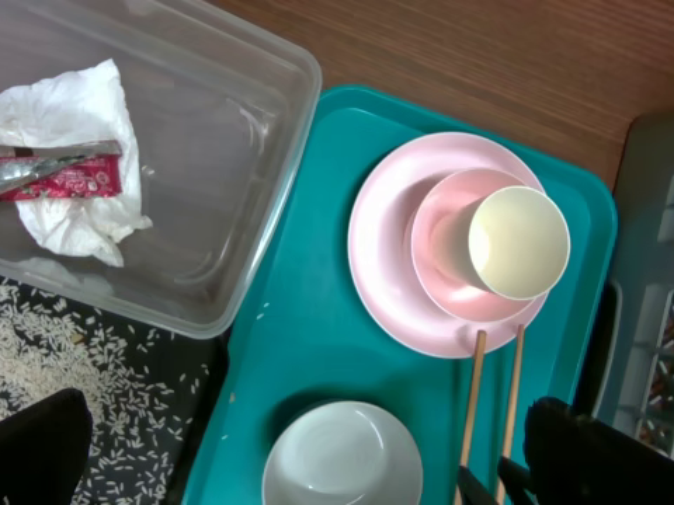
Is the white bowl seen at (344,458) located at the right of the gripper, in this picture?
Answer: yes
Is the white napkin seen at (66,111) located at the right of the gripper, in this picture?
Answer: no
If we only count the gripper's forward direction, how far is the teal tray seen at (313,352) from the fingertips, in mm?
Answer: The teal tray seen at (313,352) is 231 mm ahead.
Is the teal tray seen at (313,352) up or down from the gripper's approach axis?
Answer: In the end effector's frame, pointing straight at the teal tray seen at (313,352) requires the gripper to move down.
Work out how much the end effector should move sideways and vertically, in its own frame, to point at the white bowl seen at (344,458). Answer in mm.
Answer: The sideways and vertical offset from the gripper's axis to the white bowl seen at (344,458) is 28 mm to the right and 243 mm down.
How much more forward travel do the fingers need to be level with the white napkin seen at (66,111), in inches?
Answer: The white napkin seen at (66,111) is 10.2 in ahead.
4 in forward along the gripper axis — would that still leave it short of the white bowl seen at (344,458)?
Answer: yes
